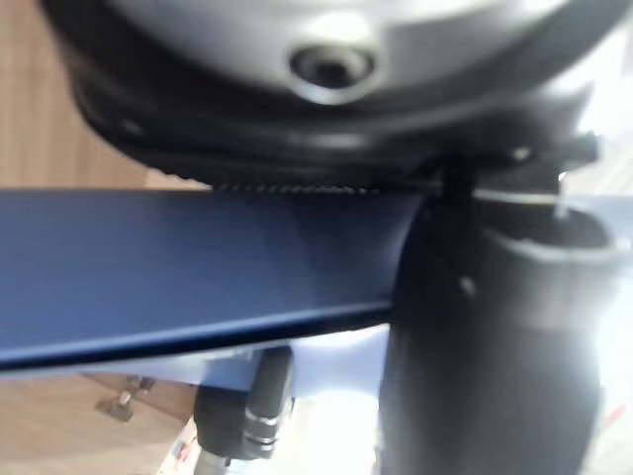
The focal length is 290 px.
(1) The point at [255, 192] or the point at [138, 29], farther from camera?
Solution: The point at [255, 192].
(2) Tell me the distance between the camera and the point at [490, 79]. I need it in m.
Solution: Approximately 0.042 metres.
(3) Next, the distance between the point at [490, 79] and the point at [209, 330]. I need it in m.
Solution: Approximately 0.056 metres.
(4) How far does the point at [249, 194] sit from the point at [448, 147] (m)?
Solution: Approximately 0.038 metres.
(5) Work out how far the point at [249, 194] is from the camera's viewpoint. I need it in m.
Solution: Approximately 0.060 metres.
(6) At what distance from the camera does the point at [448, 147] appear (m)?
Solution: Approximately 0.050 metres.
